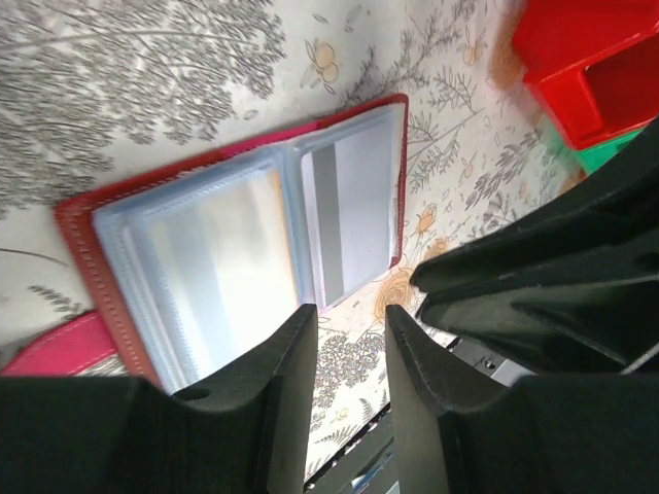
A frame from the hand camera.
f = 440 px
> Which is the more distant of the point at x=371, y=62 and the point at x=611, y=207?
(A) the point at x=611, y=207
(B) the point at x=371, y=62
(B)
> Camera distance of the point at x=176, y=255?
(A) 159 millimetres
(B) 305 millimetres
(A)
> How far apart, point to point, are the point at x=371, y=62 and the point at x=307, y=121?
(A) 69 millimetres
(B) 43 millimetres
(B)
